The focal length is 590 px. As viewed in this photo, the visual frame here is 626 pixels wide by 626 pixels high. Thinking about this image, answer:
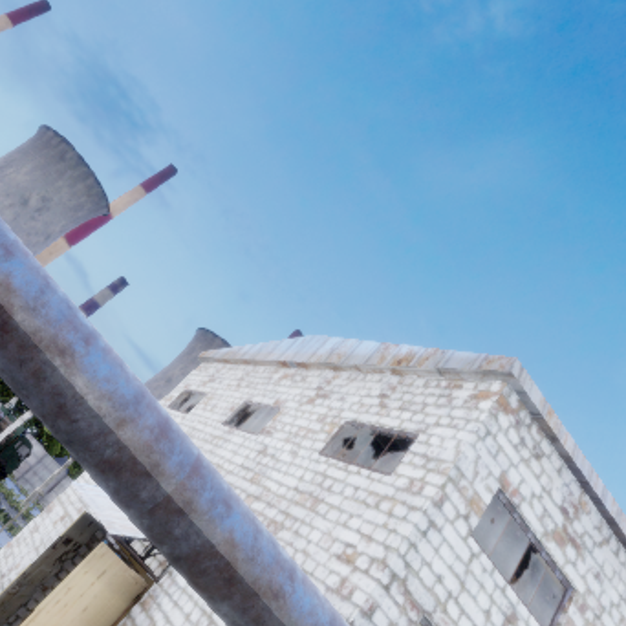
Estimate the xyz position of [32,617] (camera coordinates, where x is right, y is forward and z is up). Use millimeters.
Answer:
(-4994, 12316, -5333)

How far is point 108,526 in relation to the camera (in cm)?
1489

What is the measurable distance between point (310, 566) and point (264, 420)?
16004 mm

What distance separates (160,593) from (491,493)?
7653mm

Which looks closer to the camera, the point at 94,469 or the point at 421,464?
the point at 94,469

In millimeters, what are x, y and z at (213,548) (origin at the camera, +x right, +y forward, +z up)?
(-624, 4273, -1491)

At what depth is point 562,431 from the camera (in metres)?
12.1

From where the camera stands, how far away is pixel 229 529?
4.33 m

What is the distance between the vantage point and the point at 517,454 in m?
11.8

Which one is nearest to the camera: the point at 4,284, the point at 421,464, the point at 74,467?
the point at 4,284

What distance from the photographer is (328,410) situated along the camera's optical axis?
16.0 metres

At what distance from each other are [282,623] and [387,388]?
10.5 metres

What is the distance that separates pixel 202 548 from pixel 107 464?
2.78 ft

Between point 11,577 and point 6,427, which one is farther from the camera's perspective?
point 6,427

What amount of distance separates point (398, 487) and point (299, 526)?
2.41 m

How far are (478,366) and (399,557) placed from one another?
13.0 ft

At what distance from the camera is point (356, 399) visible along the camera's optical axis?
15437mm

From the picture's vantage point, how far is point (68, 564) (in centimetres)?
1934

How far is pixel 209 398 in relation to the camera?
23.2 m

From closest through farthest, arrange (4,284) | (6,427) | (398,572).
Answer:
1. (4,284)
2. (398,572)
3. (6,427)

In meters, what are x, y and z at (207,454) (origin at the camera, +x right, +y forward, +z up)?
(-3.02, 18.89, -4.03)

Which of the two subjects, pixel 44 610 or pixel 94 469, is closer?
pixel 94 469

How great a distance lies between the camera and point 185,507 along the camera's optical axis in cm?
419
